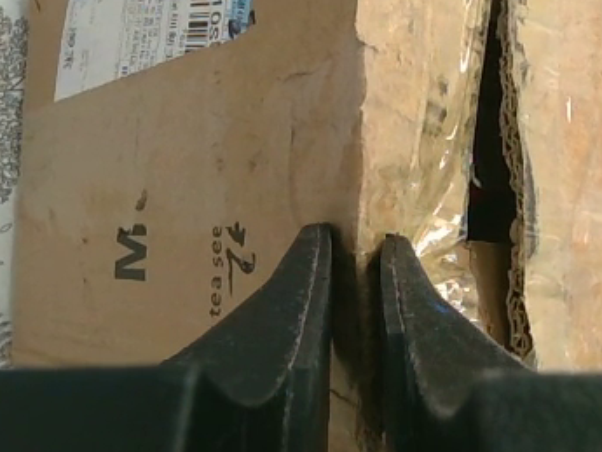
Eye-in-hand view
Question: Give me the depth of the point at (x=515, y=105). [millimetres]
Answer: 161 mm

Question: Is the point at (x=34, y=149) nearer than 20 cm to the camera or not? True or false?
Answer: false

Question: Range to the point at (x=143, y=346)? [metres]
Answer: 0.208 m

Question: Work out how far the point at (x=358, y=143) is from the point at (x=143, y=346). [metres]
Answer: 0.108 m

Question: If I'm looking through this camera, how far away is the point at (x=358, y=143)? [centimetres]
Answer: 13.1 cm

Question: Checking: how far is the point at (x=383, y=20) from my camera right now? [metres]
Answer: 0.134 m

